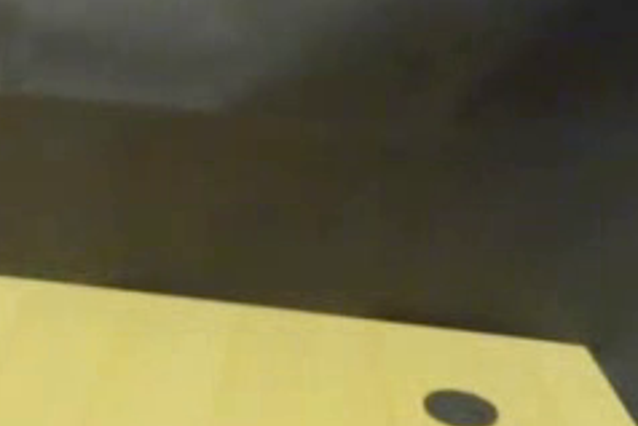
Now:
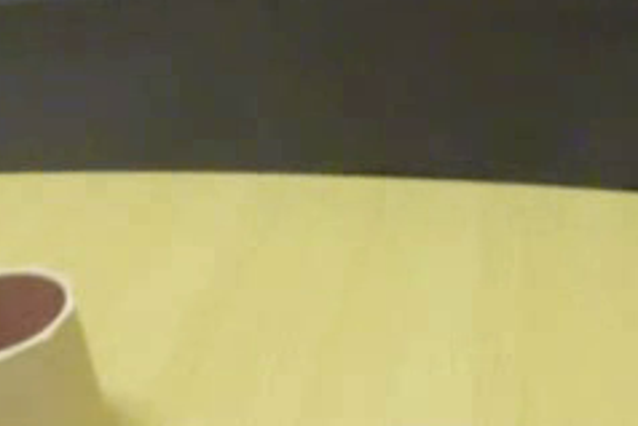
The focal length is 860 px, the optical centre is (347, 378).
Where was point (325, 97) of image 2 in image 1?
[93, 208]
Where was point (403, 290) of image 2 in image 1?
[140, 390]
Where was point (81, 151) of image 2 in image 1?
out of view
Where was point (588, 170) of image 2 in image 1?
[329, 292]
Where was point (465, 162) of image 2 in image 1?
[214, 279]
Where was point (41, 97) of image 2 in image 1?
out of view
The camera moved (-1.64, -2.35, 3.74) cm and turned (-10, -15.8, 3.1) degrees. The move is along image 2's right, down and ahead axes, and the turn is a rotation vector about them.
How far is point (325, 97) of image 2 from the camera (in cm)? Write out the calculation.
Same point in image 1: (93, 208)
Lens distortion: too large to triangulate
Depth ≈ 61.0 cm
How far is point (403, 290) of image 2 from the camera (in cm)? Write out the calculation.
Same point in image 1: (140, 390)
Lens distortion: too large to triangulate
Depth ≈ 50.4 cm
